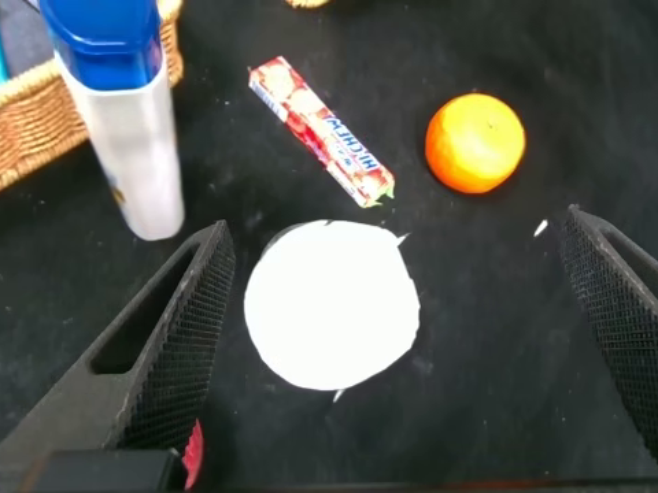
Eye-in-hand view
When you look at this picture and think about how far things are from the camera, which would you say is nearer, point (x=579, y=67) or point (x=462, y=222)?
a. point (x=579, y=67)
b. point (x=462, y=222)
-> b.
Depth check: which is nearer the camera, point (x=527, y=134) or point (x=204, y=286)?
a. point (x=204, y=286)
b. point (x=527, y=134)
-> a.
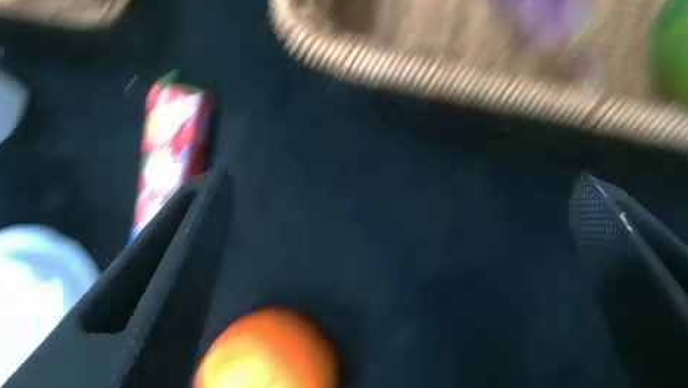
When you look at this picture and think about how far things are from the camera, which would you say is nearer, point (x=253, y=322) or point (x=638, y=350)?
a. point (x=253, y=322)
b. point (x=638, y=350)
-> b.
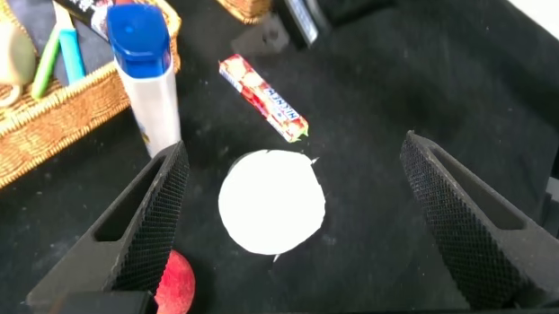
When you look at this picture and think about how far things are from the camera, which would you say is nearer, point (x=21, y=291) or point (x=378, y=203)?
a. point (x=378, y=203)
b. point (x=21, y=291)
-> b.
